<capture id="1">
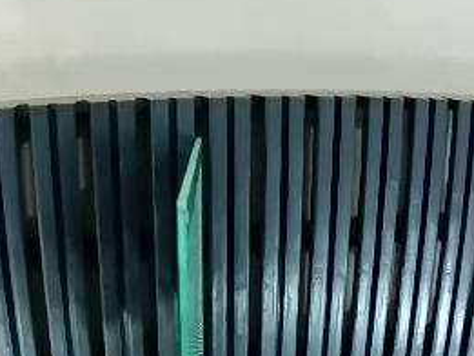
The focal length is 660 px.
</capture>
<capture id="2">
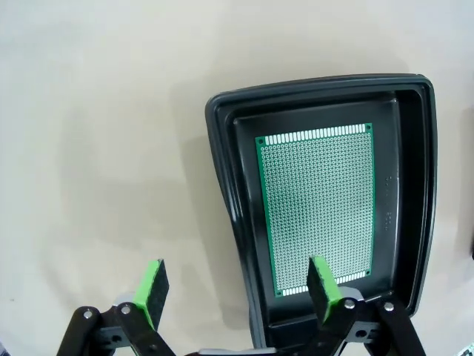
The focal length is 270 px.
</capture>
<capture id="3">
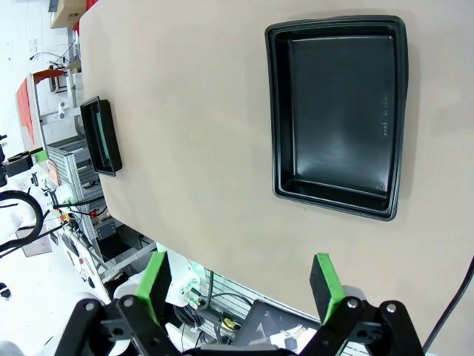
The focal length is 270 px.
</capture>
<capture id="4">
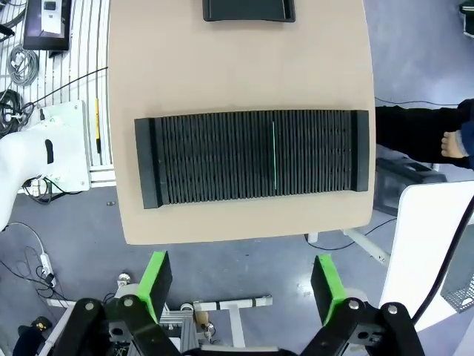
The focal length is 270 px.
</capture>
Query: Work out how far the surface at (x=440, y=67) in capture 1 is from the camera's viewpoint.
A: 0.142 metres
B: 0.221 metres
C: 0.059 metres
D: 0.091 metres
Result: B: 0.221 metres
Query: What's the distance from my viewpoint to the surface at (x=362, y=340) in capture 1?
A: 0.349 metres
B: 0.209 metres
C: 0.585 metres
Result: B: 0.209 metres
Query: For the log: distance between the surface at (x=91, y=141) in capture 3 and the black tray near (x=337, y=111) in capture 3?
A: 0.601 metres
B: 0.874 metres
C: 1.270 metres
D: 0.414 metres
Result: A: 0.601 metres
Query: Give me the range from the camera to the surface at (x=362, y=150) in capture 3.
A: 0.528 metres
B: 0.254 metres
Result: B: 0.254 metres
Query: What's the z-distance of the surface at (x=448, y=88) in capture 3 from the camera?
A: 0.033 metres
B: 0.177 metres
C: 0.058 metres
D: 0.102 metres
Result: B: 0.177 metres
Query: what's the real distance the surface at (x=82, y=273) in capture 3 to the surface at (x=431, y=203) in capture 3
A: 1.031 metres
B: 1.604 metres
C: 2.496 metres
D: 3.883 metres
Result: C: 2.496 metres
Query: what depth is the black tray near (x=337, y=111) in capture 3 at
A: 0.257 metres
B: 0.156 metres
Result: A: 0.257 metres
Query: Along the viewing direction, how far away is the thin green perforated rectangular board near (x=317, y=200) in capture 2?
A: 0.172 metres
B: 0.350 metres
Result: A: 0.172 metres
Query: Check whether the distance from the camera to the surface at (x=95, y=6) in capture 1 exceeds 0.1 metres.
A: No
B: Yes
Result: B: Yes
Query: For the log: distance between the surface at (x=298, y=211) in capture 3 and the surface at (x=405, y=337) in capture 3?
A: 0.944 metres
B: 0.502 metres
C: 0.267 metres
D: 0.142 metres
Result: C: 0.267 metres
